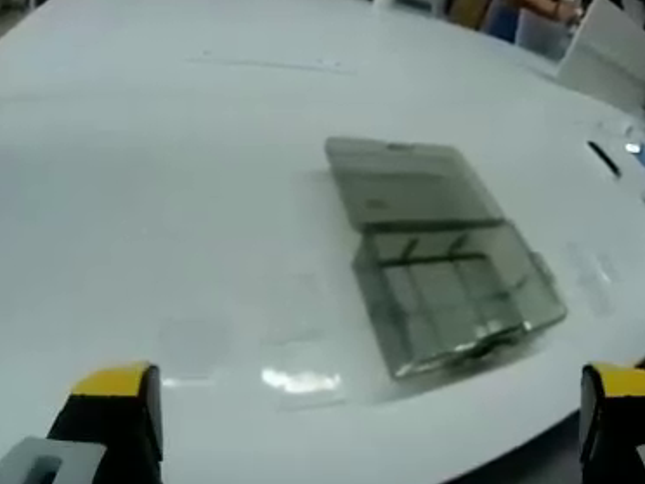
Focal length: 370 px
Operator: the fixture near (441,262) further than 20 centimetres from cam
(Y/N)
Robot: Y
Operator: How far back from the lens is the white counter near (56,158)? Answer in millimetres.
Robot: 314
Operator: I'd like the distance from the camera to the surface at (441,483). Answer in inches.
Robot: 8.1
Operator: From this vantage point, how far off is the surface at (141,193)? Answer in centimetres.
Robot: 31.6
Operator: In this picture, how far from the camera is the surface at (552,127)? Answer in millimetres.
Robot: 659
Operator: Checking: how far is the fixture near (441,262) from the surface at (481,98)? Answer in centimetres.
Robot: 48.3
